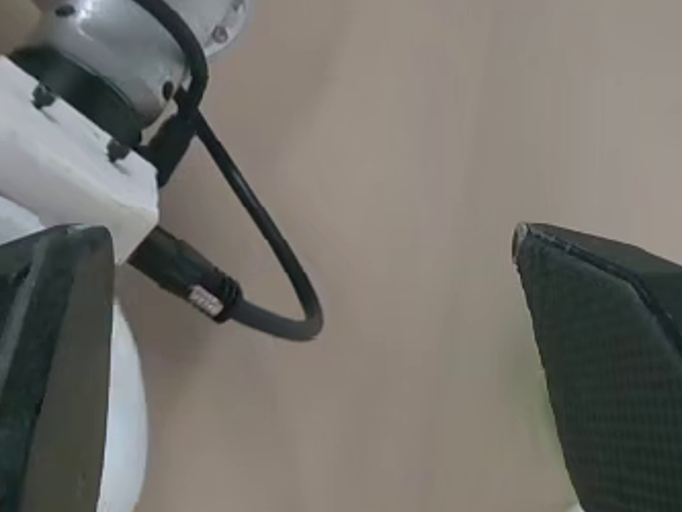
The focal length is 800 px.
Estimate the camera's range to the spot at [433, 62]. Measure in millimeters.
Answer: Estimated at 453 millimeters.
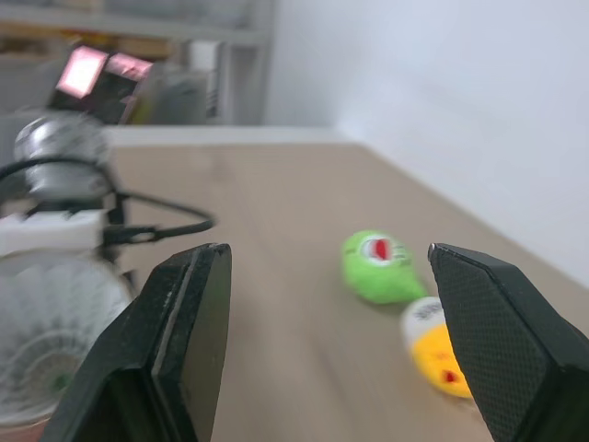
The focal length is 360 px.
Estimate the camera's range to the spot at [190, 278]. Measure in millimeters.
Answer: Estimated at 72 millimeters.
